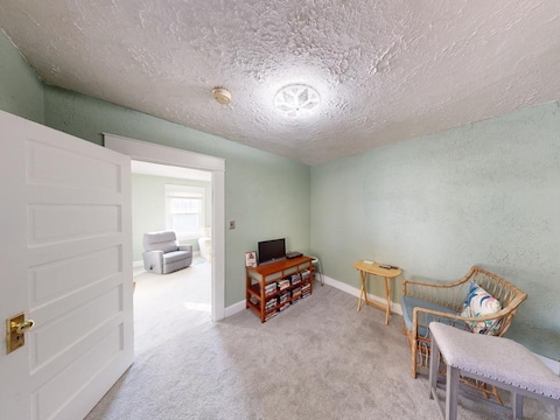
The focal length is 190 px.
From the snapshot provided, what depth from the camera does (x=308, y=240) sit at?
342 cm

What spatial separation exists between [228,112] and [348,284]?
110 inches

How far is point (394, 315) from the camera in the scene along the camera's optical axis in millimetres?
2236

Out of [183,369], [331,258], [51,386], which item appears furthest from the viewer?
[331,258]

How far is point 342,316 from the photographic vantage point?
2288 mm

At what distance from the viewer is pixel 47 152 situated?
121cm

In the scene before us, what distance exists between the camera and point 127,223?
5.75 ft

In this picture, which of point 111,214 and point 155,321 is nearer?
point 111,214

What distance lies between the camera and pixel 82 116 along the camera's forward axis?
1.69 m

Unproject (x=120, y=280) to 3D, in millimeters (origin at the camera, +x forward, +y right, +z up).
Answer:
(1693, -1226, -570)

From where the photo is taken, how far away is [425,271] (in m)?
2.04

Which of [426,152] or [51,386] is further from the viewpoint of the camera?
[426,152]

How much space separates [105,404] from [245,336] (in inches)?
41.9

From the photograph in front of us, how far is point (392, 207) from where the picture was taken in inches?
92.2

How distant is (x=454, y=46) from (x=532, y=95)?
105 centimetres

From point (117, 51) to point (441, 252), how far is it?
3134 mm

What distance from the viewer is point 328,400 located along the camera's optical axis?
135cm

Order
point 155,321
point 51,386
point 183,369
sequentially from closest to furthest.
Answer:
point 51,386 → point 183,369 → point 155,321

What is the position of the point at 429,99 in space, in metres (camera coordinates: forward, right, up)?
(1.35, 1.21, 0.86)

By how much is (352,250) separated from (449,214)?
51.2 inches

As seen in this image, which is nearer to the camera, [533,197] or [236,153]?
[533,197]

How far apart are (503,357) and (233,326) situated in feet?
7.52

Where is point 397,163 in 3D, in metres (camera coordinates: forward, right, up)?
(2.28, 1.57, 0.59)
